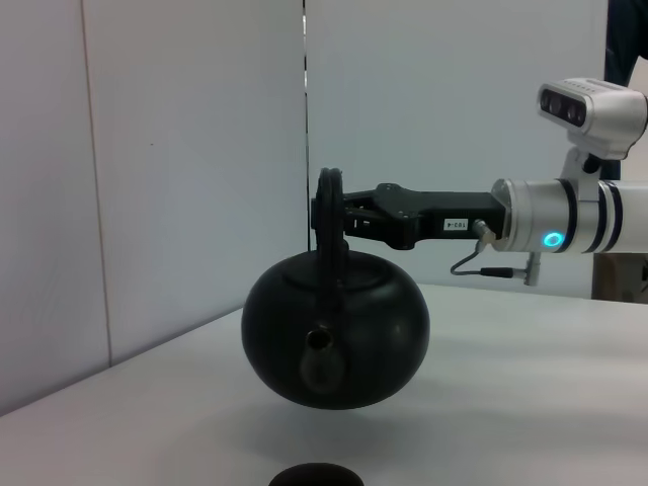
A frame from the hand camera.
Quick one: how much further out is the light panelled wall at (181, 203) than the surface at (188, 438)?
9.6 inches
What's farther from the viewpoint: the surface at (316, 39) or the surface at (199, 188)?
The surface at (316, 39)
Depth reading at the surface at (550, 193)?
18.2 inches
Can you tell how far the surface at (150, 319) is from the camera?
26.3 inches
Camera-to-surface at (264, 120) range?
33.4 inches
